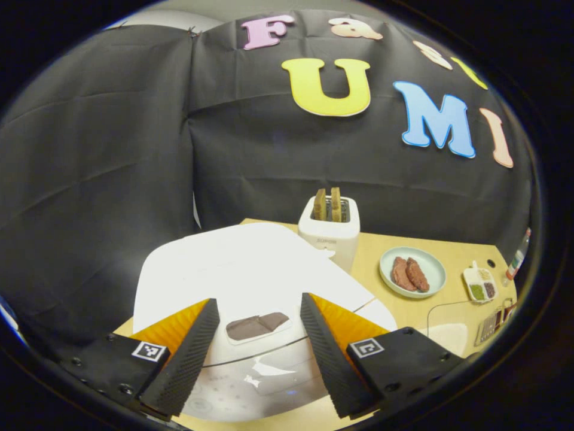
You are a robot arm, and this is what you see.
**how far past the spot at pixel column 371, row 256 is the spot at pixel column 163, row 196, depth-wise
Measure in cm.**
21.3 cm

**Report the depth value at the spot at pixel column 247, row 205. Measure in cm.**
88.5 cm

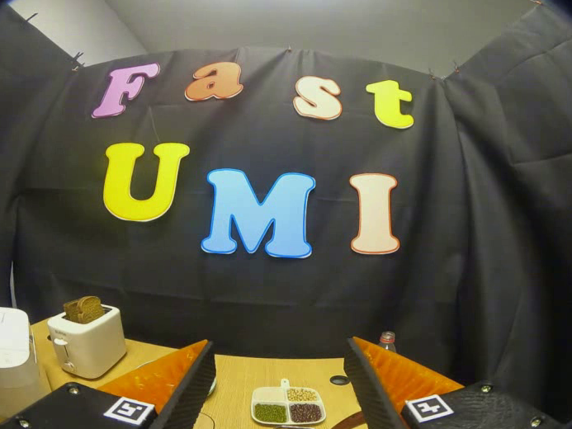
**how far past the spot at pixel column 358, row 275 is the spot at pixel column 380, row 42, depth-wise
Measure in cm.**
48.3 cm

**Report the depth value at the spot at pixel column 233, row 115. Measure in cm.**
89.3 cm

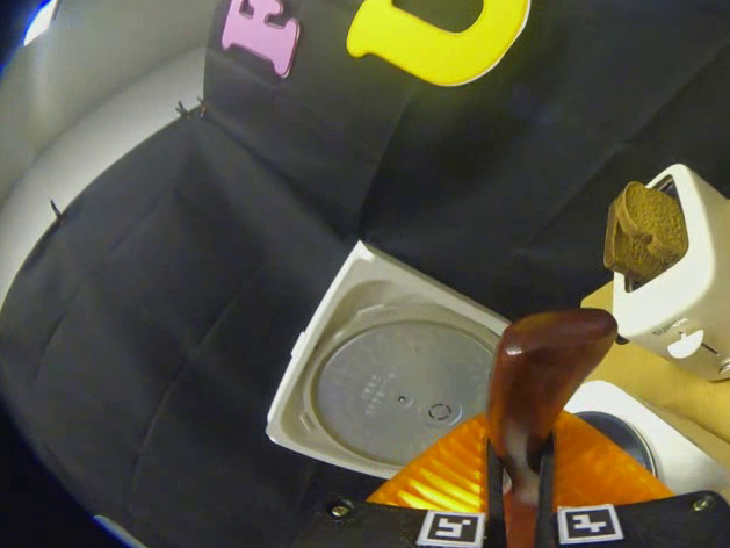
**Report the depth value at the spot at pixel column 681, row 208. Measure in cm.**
26.0 cm

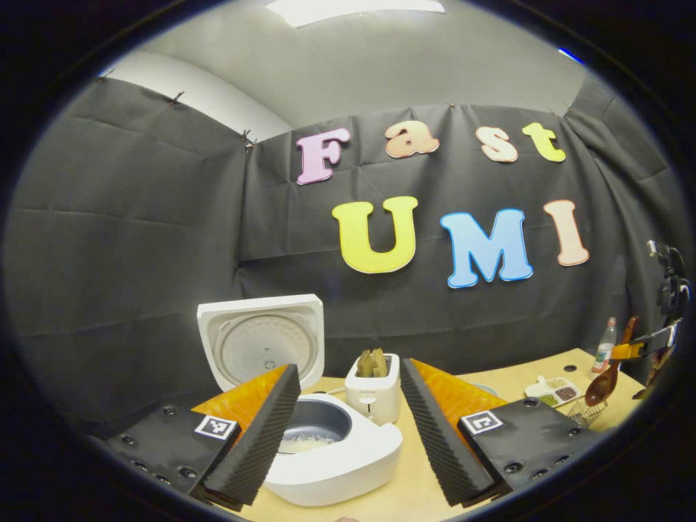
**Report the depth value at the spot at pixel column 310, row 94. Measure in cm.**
209.2 cm

